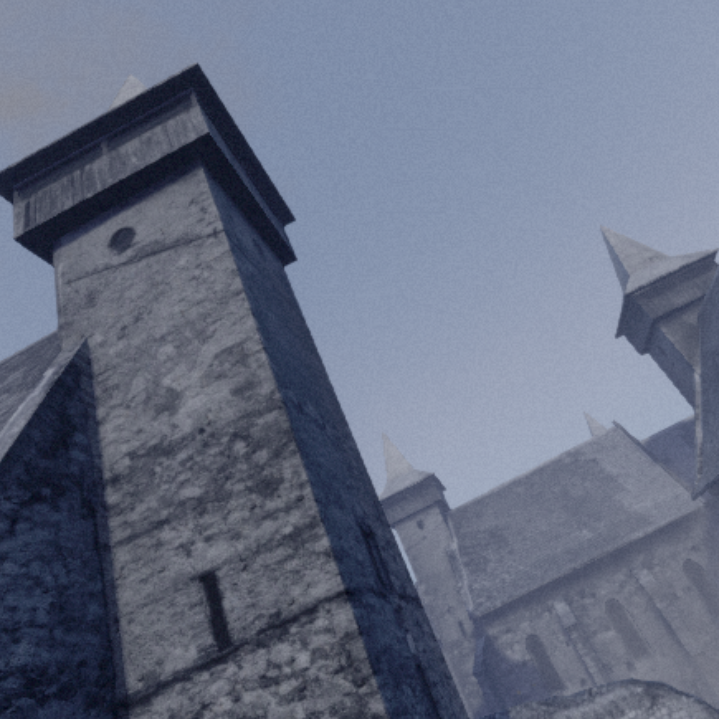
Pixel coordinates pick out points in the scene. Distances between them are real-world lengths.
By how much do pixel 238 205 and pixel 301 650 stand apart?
768 centimetres

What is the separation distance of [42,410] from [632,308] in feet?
82.3

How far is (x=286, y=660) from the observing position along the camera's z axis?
5353 millimetres

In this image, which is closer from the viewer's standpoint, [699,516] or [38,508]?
[38,508]

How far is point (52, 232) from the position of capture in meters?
9.04

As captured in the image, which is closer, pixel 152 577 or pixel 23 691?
pixel 23 691

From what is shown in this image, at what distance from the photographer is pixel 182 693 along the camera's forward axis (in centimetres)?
554

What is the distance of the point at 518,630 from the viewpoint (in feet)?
93.9

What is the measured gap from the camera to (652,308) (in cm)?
2362

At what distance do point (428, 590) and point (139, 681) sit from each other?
29.9 metres

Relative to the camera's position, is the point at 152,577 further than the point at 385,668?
Yes

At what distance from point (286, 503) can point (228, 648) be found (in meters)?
1.46

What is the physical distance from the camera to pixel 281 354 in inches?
301

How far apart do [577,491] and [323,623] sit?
30.5m

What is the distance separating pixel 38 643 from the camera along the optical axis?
198 inches

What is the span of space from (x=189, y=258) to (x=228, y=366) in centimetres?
213

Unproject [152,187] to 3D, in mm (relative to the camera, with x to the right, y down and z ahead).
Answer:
(-3622, -3029, 8966)

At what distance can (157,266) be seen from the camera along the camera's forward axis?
811 centimetres

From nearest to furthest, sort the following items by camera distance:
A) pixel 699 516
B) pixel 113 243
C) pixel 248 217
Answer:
pixel 113 243 → pixel 248 217 → pixel 699 516

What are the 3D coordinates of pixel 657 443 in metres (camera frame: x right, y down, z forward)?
(18.11, 4.97, 33.02)

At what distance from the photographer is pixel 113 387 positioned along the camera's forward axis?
7.42 m

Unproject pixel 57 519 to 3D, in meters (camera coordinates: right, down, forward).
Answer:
(-3.28, 1.70, 5.87)

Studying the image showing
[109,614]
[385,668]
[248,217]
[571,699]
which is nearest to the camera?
[385,668]
